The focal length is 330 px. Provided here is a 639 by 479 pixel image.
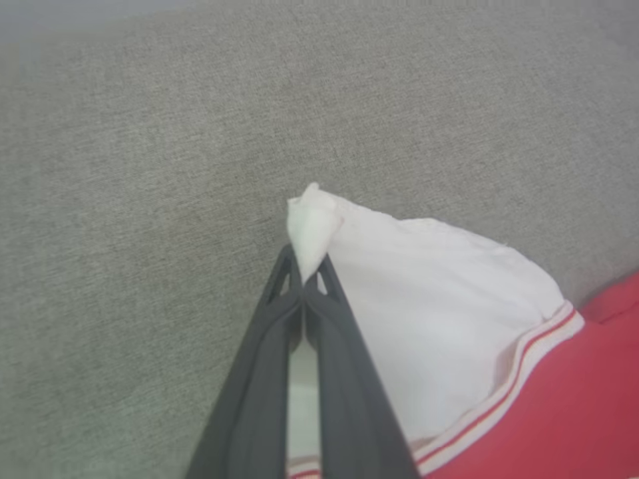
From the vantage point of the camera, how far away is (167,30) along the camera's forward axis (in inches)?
7.64

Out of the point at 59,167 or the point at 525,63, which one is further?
the point at 525,63

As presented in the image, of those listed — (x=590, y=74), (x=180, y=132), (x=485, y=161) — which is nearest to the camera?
(x=180, y=132)

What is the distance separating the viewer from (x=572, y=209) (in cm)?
20.6

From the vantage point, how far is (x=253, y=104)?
0.610ft

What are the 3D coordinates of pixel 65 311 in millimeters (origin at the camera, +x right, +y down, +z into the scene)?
(-115, 32, 146)

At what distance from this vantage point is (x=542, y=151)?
0.696 ft

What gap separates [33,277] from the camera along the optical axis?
0.481 feet

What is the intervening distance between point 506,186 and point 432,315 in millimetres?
98

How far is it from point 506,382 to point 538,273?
0.062 meters

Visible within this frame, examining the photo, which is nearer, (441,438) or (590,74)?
(441,438)

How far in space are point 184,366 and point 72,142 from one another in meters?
0.127

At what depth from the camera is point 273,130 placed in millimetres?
183

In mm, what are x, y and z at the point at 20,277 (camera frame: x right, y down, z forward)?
(-137, 17, 146)

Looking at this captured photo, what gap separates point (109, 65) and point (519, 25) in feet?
0.936

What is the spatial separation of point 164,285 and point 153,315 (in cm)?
1.4

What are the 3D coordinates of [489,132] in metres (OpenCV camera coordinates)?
(0.108, -0.068, 0.207)

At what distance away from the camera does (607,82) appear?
240 millimetres

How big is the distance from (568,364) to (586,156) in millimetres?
139

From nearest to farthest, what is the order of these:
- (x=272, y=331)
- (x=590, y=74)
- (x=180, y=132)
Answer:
(x=272, y=331) < (x=180, y=132) < (x=590, y=74)

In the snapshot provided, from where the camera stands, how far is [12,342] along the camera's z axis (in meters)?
0.140

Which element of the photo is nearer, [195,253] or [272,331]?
[272,331]

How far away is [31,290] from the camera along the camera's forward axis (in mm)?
145
